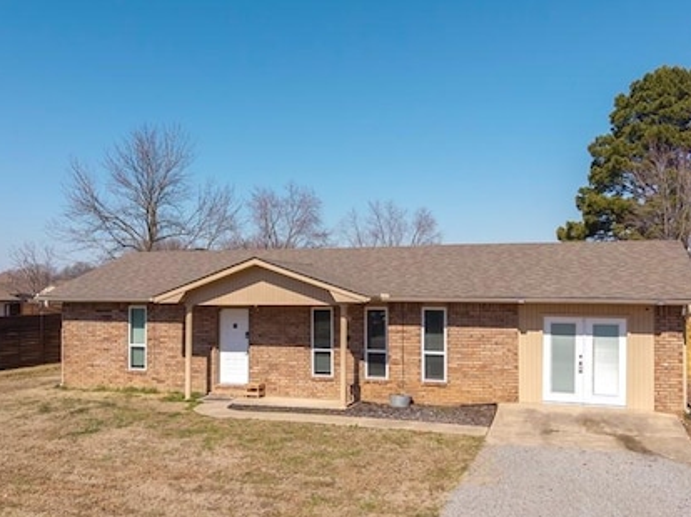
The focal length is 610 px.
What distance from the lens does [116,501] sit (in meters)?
7.35

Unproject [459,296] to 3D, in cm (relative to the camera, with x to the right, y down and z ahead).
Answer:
(249, 85, 1344)

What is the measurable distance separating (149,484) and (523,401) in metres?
8.45

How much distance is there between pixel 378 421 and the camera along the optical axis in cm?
1210

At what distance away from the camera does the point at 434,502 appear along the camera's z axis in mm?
7363

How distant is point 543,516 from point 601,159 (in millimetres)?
28433

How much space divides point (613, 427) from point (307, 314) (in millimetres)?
6905

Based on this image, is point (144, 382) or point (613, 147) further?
point (613, 147)

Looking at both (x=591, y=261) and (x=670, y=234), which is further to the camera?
(x=670, y=234)

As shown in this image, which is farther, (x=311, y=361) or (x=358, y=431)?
(x=311, y=361)

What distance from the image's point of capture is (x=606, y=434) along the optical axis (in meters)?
10.9

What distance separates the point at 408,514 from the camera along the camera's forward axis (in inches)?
274

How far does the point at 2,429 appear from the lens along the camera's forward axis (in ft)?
37.1

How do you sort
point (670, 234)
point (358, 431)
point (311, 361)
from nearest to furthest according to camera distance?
point (358, 431) → point (311, 361) → point (670, 234)

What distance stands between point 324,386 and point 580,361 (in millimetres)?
5707

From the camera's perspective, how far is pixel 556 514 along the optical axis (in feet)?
23.1

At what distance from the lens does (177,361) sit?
50.2ft

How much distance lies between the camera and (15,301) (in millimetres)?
33442

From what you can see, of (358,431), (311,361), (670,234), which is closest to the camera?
(358,431)

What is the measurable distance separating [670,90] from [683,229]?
798cm

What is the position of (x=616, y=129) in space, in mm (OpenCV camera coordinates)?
(13909, -6591, 32471)

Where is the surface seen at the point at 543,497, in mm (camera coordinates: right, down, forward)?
(2477, 3023, 7617)

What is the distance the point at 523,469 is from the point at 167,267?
12264mm
